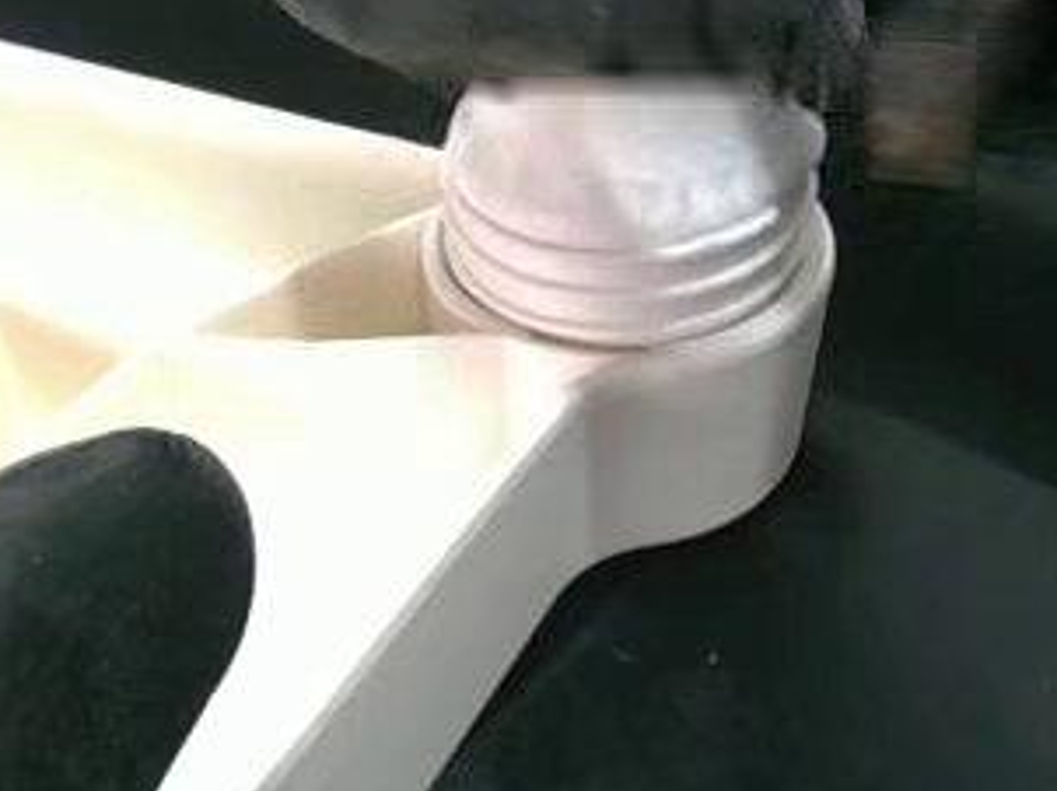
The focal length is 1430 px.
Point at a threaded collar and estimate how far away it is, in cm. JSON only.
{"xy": [621, 239], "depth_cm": 15.2}
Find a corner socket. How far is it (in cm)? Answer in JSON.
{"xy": [691, 358], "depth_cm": 16.1}
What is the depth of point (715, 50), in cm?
12.5
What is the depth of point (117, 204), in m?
0.205
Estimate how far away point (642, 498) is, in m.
0.173
